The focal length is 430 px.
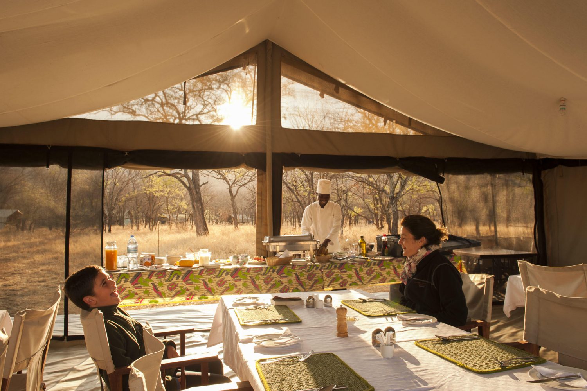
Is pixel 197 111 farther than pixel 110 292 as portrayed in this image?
Yes

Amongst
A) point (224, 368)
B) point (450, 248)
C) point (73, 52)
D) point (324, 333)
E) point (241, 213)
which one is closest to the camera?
point (324, 333)

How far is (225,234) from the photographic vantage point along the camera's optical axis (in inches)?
221

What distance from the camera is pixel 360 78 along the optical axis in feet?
14.8

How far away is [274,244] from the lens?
4305 millimetres

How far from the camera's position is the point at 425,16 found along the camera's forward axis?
8.99 ft

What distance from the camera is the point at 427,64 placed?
11.1 ft

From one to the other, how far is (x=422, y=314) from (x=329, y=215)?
296 cm

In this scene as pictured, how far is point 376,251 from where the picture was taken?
16.2 feet

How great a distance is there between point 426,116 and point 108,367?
3982 millimetres

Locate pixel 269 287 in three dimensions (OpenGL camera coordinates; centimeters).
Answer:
(-23, -88, -408)

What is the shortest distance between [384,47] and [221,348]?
2782mm

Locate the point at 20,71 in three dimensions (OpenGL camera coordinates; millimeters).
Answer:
(-1676, 761, -2623)

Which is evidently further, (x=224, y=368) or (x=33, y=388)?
(x=224, y=368)

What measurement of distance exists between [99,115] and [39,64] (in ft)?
6.12

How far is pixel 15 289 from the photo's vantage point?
13.2 ft

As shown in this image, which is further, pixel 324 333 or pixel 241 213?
pixel 241 213

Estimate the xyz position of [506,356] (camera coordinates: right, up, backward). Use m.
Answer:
(0.76, -0.57, -1.51)

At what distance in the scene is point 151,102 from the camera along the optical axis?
4.65 metres

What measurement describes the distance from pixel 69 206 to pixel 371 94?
3.33 meters

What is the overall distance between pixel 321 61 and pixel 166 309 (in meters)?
3.37

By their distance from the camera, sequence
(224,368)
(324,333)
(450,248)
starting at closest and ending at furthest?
(324,333) < (224,368) < (450,248)

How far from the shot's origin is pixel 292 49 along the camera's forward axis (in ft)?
16.4
